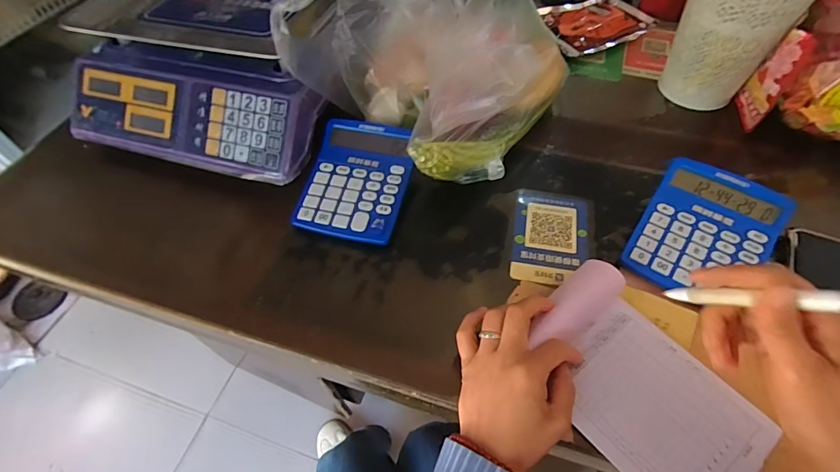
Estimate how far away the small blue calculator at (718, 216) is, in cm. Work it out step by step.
Edges: (725, 170), (664, 289)
Physical span ~ 13.7 cm
Span in the image = sqrt((725 - 664)**2 + (289 - 170)**2) = 134 px
Focal length ~ 420 px
Distance = focal length * physical span / span in the image = 420 * 13.7 / 134 = 42.9 cm
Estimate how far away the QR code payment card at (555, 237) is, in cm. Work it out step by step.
Edges: (550, 193), (550, 285)
Physical span ~ 10.2 cm
Span in the image = 285 - 193 = 92 px
Distance = focal length * physical span / span in the image = 420 * 10.2 / 92 = 46.6 cm
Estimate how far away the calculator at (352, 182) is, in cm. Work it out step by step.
Edges: (374, 124), (338, 238)
Physical span ~ 13.9 cm
Span in the image = sqrt((374 - 338)**2 + (238 - 124)**2) = 120 px
Distance = focal length * physical span / span in the image = 420 * 13.9 / 120 = 48.6 cm
